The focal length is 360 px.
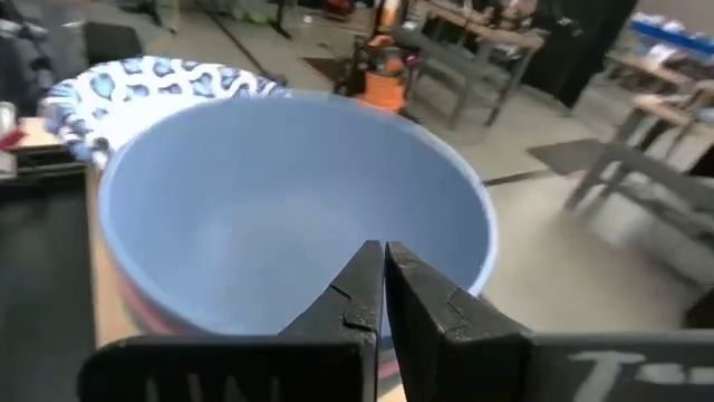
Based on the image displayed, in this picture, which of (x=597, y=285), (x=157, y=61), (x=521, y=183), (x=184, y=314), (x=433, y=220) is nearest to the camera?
(x=184, y=314)

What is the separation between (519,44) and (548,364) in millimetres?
3558

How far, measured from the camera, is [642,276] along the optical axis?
2267 mm

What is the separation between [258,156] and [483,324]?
6.82 inches

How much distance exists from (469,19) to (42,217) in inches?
126.02

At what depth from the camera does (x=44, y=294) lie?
14.93 inches

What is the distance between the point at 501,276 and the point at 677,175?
133.0 cm

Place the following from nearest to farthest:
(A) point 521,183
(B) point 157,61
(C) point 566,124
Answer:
(B) point 157,61 < (A) point 521,183 < (C) point 566,124

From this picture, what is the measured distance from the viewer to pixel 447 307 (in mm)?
66

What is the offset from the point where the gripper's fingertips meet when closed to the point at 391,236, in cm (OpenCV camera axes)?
(1.0, 0.2, 9.4)

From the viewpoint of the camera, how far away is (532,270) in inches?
80.65

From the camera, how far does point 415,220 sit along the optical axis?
19.8 cm

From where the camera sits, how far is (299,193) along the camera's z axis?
216mm

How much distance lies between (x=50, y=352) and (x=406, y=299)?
415 mm

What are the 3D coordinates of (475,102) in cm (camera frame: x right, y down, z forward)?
(123.0, -97.7, 365.6)

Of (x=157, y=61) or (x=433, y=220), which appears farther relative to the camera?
(x=157, y=61)

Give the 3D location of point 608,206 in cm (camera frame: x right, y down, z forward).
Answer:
(210.2, 6.1, 296.2)

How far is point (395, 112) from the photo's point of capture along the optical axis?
298.5 centimetres

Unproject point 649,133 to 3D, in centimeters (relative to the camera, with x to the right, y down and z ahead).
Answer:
(216.9, -47.8, 262.5)

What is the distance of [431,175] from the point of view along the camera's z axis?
197mm

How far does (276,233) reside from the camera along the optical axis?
20.3 cm

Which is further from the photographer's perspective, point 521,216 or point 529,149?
point 529,149

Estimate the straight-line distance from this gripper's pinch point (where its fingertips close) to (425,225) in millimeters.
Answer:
88

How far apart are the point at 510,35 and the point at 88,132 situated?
330.3cm

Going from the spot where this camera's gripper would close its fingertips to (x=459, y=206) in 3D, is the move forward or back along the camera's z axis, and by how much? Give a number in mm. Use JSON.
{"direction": "forward", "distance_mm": 72}

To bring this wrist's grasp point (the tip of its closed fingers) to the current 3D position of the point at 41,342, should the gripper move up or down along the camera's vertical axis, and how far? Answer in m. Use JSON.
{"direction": "down", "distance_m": 0.119}

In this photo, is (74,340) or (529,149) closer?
(74,340)
